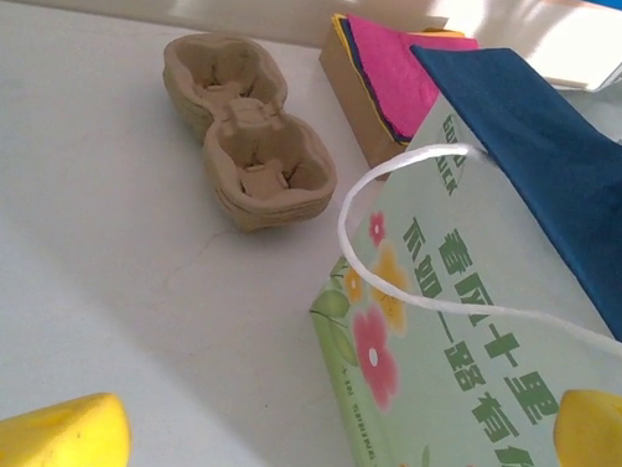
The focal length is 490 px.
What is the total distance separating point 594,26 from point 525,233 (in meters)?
0.753

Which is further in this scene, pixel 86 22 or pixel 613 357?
pixel 86 22

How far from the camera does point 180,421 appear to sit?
0.344m

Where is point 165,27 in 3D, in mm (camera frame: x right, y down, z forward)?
(-171, -242, 580)

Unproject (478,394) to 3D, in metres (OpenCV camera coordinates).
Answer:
(0.075, 0.072, 0.213)

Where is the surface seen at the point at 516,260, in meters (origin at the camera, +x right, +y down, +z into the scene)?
(0.078, 0.010, 0.183)

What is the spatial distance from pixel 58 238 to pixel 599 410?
15.86 inches

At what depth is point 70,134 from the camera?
1.488 ft

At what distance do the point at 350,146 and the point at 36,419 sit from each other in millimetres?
501

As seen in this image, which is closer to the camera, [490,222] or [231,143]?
[490,222]

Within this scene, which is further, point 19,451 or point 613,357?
point 613,357

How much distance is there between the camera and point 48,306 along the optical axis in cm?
36.3

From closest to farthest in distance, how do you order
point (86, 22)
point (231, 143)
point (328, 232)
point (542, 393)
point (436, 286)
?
1. point (542, 393)
2. point (436, 286)
3. point (231, 143)
4. point (328, 232)
5. point (86, 22)

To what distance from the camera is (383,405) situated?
30.7cm

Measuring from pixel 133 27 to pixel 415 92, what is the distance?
330 millimetres

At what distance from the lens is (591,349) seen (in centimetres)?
15.6

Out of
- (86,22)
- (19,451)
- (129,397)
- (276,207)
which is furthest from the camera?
(86,22)

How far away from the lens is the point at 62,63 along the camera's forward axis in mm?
499

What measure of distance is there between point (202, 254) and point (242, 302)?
0.182ft

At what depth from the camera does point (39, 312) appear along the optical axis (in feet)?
1.174

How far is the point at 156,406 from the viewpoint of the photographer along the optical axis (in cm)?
34.5

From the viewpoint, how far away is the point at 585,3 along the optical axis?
0.704 m

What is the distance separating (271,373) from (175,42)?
1.029 feet
